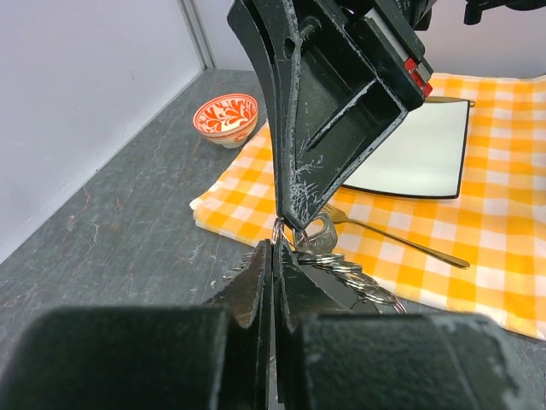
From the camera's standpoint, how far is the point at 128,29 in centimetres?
65.4

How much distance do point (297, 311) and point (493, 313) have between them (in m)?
0.334

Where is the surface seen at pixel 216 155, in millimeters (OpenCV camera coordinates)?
(-109, -88, 590)

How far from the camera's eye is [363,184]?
45.9 centimetres

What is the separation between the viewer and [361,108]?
0.169 meters

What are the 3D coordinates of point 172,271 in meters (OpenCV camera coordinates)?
(-0.140, 0.087, 0.446)

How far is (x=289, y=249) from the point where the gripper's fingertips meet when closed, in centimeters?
1.5

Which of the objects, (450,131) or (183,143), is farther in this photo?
(183,143)

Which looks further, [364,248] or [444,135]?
[444,135]

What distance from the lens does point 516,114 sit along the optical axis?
0.509m

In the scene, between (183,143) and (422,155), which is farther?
(183,143)

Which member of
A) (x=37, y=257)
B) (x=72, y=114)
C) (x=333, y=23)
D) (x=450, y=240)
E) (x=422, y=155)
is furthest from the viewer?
(x=72, y=114)

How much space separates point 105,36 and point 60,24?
79 millimetres

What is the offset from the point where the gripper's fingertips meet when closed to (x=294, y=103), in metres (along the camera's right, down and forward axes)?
(0.009, -0.065, 0.001)

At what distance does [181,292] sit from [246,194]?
16.8cm

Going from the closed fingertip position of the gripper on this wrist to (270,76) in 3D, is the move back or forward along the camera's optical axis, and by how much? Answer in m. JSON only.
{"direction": "forward", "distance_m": 0.020}

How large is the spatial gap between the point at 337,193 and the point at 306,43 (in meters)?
0.331

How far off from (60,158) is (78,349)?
0.676 meters

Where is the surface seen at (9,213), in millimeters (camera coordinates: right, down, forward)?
(-435, 11, 537)

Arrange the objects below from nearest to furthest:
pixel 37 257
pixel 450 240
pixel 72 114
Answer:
pixel 450 240
pixel 37 257
pixel 72 114

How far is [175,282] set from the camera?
43.3 centimetres

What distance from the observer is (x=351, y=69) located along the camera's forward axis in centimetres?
16.1

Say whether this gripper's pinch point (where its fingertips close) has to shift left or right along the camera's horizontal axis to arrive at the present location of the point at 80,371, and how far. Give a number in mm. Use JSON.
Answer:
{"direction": "left", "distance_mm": 16}

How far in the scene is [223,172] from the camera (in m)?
0.549

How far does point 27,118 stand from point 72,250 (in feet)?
0.752

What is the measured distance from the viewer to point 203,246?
18.21 inches

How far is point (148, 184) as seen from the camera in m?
0.573
